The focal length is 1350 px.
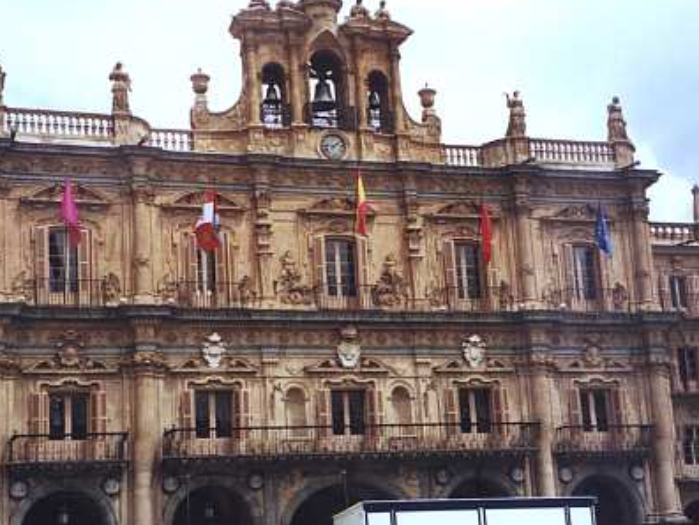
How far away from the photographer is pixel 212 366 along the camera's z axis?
43.6 meters

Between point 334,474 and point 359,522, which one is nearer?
point 359,522

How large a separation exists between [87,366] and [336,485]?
29.2 ft

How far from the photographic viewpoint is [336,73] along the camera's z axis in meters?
49.0

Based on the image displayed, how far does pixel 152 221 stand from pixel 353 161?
7.43 metres

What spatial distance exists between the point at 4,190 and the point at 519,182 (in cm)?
1799

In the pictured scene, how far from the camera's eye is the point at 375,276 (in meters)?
46.4

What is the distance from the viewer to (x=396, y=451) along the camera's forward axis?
144 feet

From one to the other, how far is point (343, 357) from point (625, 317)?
1073 cm

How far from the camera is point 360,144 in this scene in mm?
47402

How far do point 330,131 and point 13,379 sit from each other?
13959mm

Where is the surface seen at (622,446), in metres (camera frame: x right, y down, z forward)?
(9.52, 6.41, 46.97)

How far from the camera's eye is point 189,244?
44689mm

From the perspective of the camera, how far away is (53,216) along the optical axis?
4341cm

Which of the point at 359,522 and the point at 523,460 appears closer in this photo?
the point at 359,522

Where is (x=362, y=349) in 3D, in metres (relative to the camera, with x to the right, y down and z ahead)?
(0.45, 2.92, 45.38)

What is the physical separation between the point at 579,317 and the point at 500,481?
675cm

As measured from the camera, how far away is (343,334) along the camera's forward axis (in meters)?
45.1

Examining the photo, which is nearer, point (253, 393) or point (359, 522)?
point (359, 522)

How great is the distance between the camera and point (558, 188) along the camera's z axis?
4925 cm

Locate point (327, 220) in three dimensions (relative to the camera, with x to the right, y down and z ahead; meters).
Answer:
(-0.76, -1.45, 46.36)
